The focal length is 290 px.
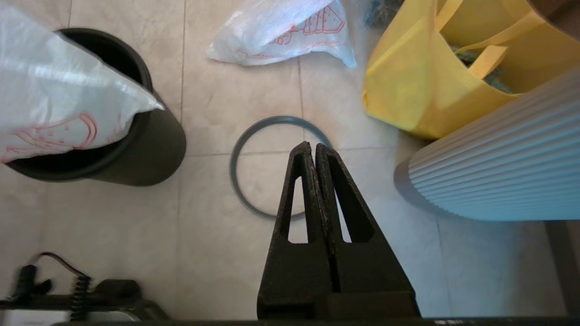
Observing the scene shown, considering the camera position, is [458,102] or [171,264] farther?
[171,264]

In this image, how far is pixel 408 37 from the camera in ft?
1.814

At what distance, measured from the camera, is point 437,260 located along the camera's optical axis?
2.178 ft

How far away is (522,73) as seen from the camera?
50.2cm

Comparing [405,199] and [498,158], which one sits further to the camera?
[405,199]

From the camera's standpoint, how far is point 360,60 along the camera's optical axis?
0.764 m

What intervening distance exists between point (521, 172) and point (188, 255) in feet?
2.048

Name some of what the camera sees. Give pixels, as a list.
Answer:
- hoop [254,199]

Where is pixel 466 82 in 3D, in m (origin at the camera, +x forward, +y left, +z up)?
(0.431, -0.261, 0.123)

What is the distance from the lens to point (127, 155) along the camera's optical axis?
0.456m

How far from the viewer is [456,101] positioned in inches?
18.74

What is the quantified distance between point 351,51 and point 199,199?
1.704 feet

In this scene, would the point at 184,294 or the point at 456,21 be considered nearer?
the point at 456,21

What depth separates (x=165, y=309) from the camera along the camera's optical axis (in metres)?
0.630

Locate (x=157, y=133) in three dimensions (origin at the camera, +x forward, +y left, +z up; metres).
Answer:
(0.516, 0.237, 0.055)

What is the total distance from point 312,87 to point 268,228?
1.207 feet

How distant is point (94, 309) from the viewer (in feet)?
1.312

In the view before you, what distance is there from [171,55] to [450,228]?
0.809m
